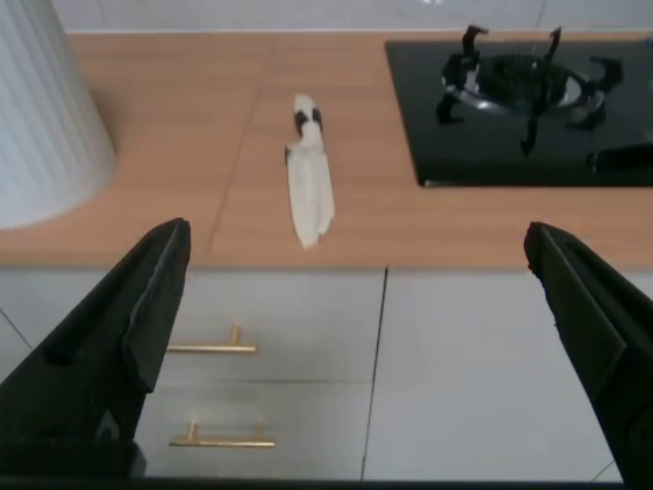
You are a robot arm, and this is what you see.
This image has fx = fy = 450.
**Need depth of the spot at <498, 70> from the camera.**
60.6 cm

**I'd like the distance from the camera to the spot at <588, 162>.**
47.7 cm

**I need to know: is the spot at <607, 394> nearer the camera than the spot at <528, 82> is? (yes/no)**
yes

